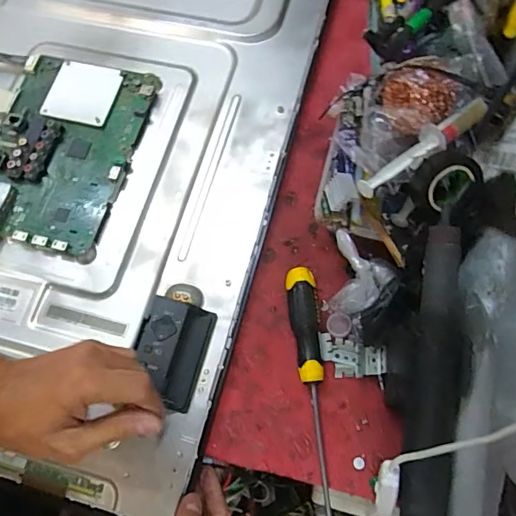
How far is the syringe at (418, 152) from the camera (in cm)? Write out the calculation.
Edge pixels: (357, 189), (486, 103)
Real span ≈ 12.8 cm
Span in pixels = √((486 - 357)² + (189 - 103)²) = 155 px
Focal length ≈ 470 px
Distance = focal length · real span / span in pixels = 470 · 12.8 / 155 = 38.8 cm
